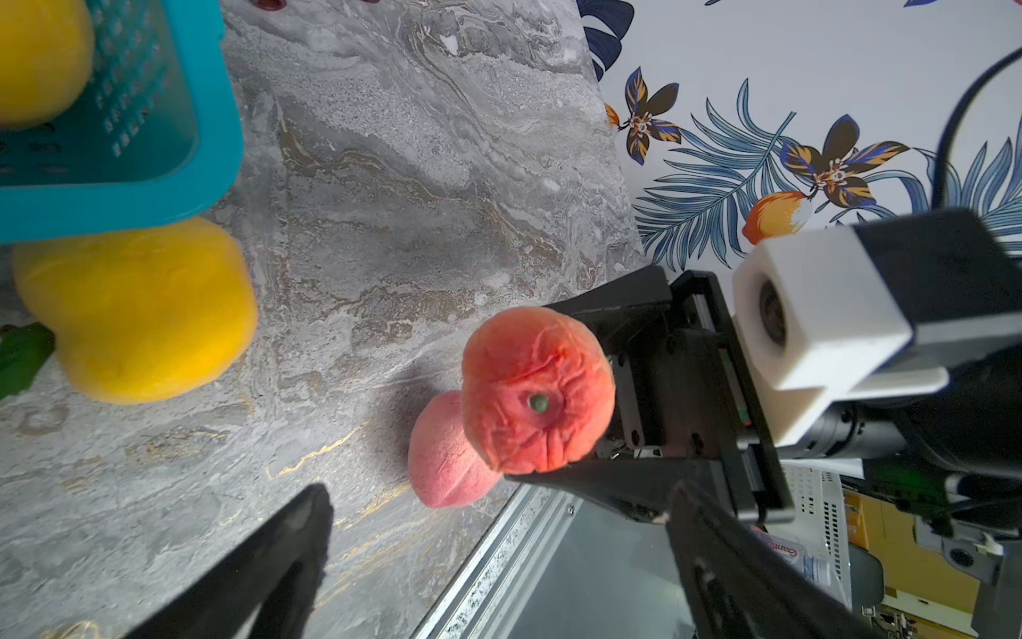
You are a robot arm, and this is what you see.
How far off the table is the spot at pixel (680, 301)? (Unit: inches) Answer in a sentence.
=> Measured up from the table, the spot at pixel (680, 301) is at 7.5 inches.
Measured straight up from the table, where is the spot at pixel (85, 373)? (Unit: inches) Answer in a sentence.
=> The spot at pixel (85, 373) is 2.2 inches above the table.
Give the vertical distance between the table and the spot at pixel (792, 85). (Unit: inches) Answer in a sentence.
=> Relative to the table, the height of the spot at pixel (792, 85) is 8.5 inches.
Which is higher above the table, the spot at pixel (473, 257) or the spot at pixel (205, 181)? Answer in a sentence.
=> Of the spot at pixel (473, 257) and the spot at pixel (205, 181), the spot at pixel (205, 181) is higher.
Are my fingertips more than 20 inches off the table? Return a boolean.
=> false
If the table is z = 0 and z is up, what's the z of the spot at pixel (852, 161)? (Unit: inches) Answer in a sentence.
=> The spot at pixel (852, 161) is 10.4 inches above the table.
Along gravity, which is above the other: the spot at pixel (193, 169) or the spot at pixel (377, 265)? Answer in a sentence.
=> The one that's higher is the spot at pixel (193, 169).
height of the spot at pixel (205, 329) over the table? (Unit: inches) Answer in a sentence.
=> Relative to the table, the height of the spot at pixel (205, 329) is 2.7 inches.
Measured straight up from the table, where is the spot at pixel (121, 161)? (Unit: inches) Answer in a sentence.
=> Measured up from the table, the spot at pixel (121, 161) is at 0.9 inches.
